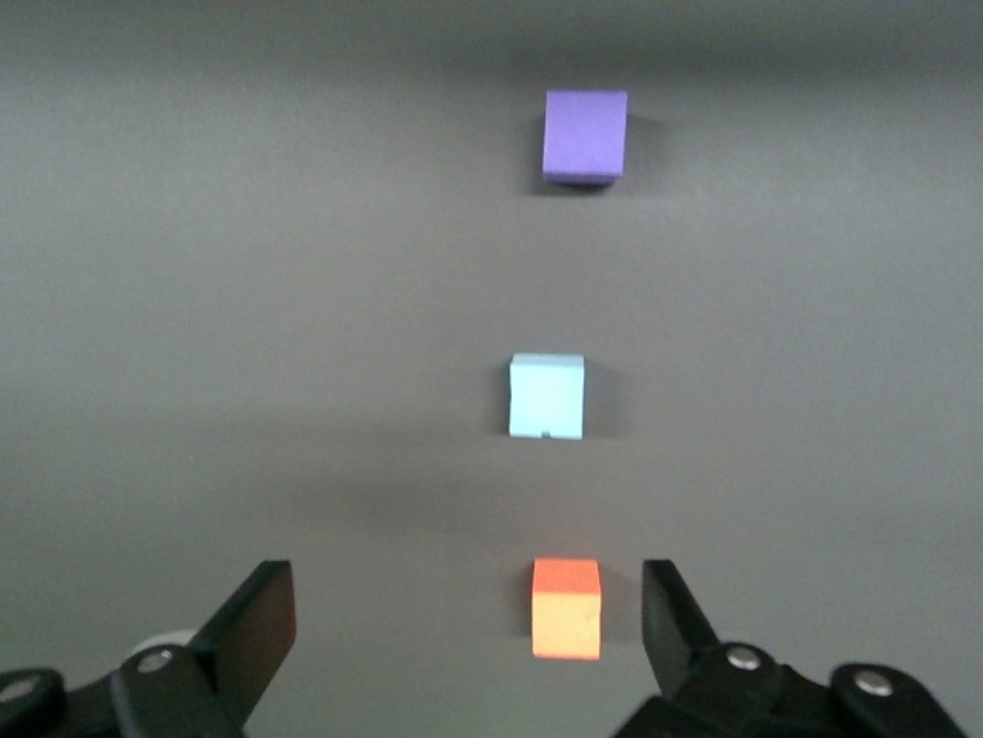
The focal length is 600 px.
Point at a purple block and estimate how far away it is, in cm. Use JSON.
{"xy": [585, 119], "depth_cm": 45.7}
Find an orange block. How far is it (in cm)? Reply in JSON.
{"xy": [564, 583], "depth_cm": 54.2}
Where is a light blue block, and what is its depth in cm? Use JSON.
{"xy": [547, 380], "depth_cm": 48.5}
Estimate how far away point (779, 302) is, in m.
0.52
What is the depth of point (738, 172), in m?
0.50
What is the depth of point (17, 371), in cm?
60.1
